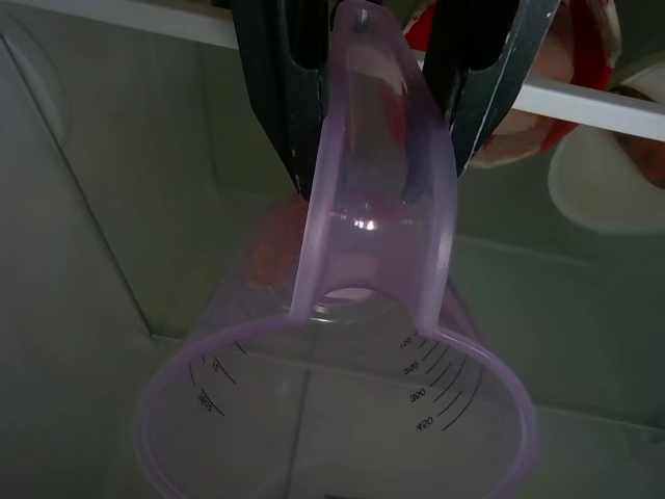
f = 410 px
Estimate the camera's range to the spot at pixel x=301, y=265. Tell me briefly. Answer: From the lens, the spot at pixel x=301, y=265 is about 7.1 centimetres away.
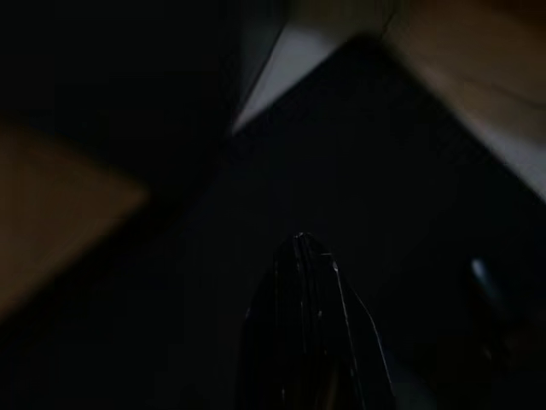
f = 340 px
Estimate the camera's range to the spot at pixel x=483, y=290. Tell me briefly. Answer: From the lens, the spot at pixel x=483, y=290 is about 56.9 centimetres away.
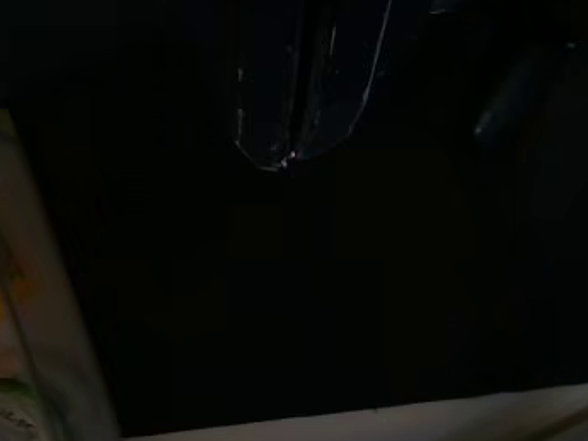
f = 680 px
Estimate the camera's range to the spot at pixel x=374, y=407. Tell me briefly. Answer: From the lens, the spot at pixel x=374, y=407 is about 66.4 centimetres away.
